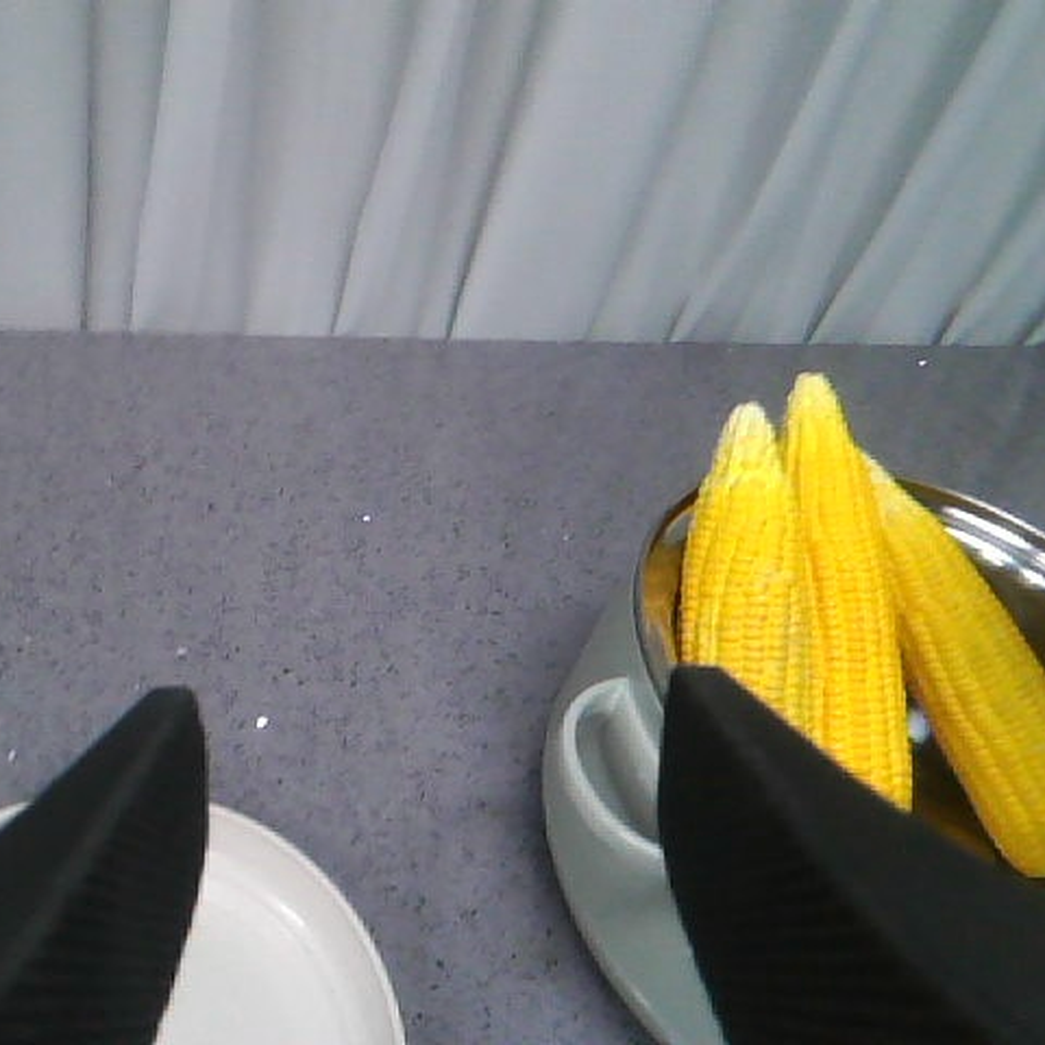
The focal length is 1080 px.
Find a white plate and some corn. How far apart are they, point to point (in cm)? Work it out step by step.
White plate: pixel (281, 963), depth ≈ 38.8 cm
Corn: pixel (1041, 793), depth ≈ 41.3 cm
Difference across the image ≈ 28.9 cm
Depth difference = 41.3 - 38.8 = 2.5 cm
Straight-line distance = sqrt(difference across the image^2 + depth difference^2) = sqrt(28.9^2 + 2.5^2) = 29.0 cm
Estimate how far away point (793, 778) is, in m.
0.092
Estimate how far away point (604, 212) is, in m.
0.711
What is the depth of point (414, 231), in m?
0.684
